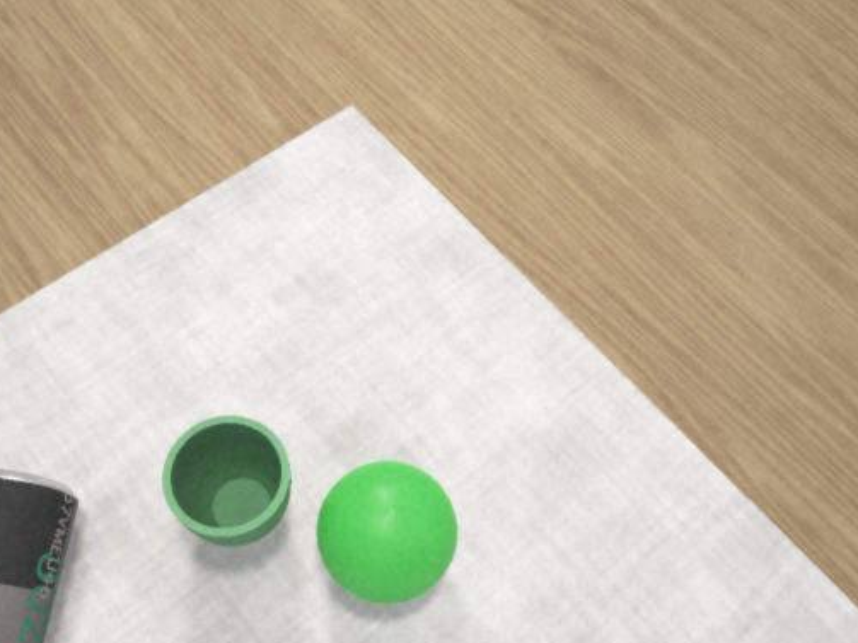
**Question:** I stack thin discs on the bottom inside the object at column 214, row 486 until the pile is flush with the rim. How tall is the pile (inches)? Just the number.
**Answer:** 2.2

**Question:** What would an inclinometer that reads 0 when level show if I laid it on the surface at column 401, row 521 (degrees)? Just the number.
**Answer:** 9

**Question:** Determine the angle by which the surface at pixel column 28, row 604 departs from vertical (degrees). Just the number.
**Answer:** 30

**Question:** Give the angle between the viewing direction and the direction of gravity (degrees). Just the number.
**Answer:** 29

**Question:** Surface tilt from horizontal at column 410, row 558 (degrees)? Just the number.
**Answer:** 37

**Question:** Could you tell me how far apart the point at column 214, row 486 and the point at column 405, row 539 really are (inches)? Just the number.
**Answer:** 4.6

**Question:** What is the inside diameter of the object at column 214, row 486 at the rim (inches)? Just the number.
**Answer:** 1.9

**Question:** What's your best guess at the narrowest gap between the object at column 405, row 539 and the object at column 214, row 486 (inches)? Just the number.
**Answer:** 0.6

